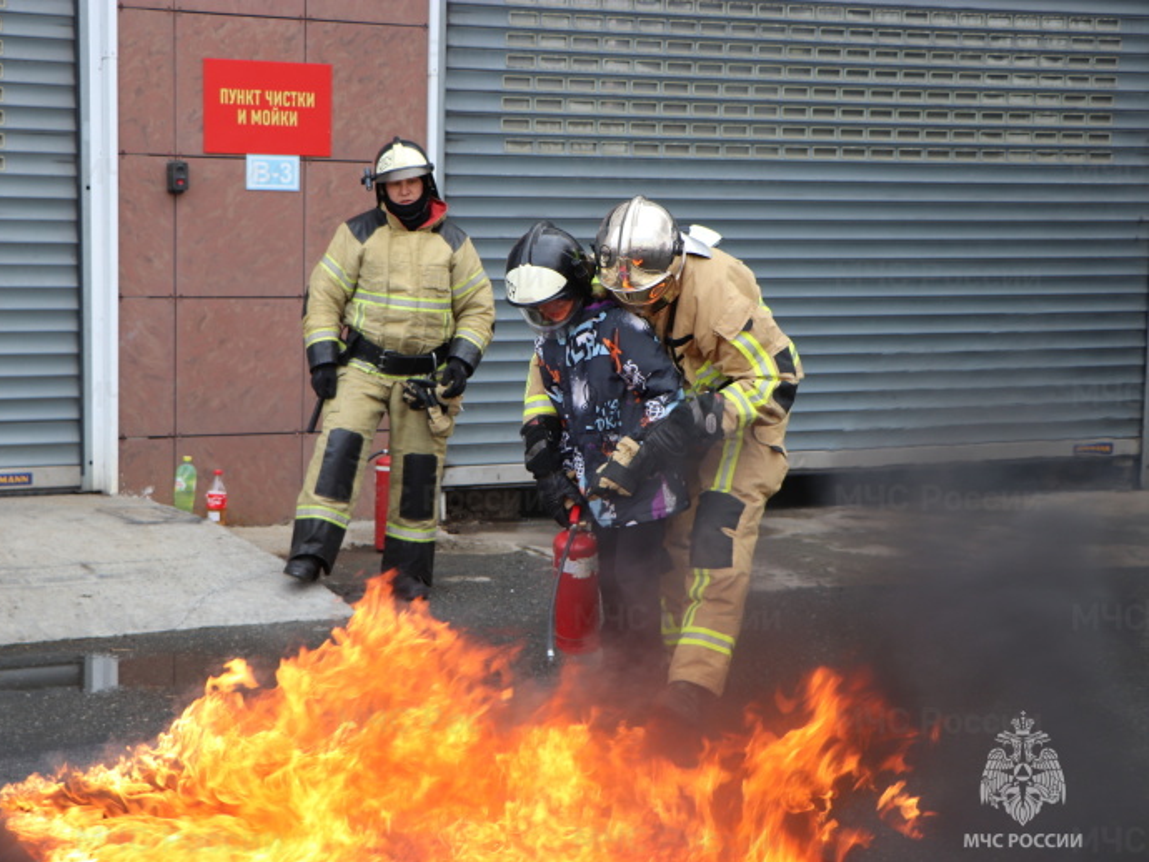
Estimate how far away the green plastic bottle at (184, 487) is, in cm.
847.7
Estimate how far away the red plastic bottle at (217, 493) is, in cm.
848.4
